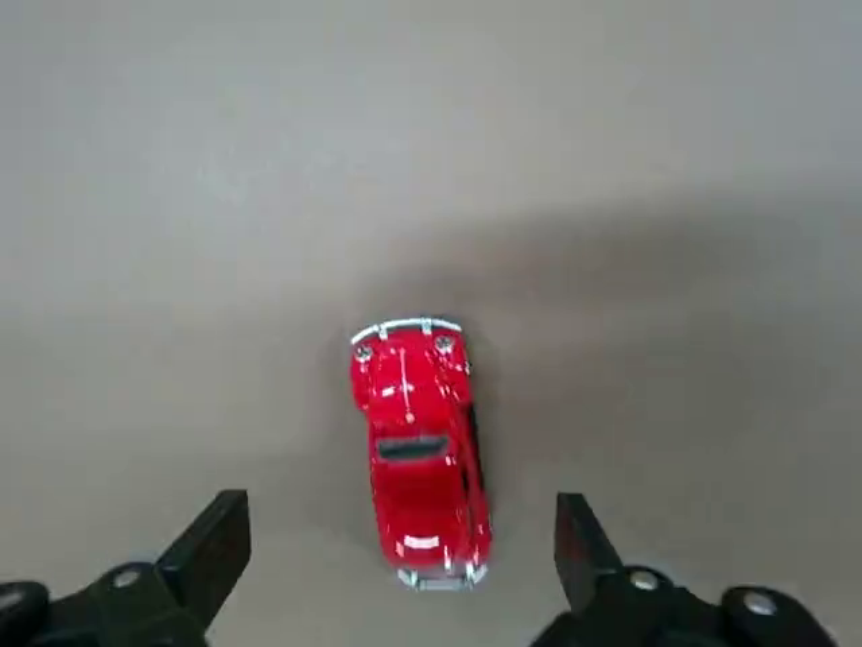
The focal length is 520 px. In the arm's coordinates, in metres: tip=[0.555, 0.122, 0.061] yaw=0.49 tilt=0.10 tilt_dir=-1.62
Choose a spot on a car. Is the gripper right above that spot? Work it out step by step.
Car: at (414, 453)
Going straight down, the gripper lands at: (415, 455)
Error right in the picture ≈ -0.001 m
Error up in the picture ≈ 0.000 m
Picture right, in the arm's axes = (cos(yaw), sin(yaw)) = (cos(0.49), sin(0.49)) = (0.882, 0.471)
Picture up, in the arm's axes = (-sin(yaw), cos(yaw)) = (-0.471, 0.882)
Move = error right · picture right + error up · picture up = -0.001 · (0.882, 0.471) + 0.000 · (-0.471, 0.882) = (-0.001, 0.000) m
Target = tip + move = (0.555, 0.122) + (-0.001, 0.000) = (0.554, 0.122) m
Length of the move = √((-0.001)² + 0.000²) = 0.001 m
Lined up (within 0.02 m)? 0.001 < 0.02, so yes
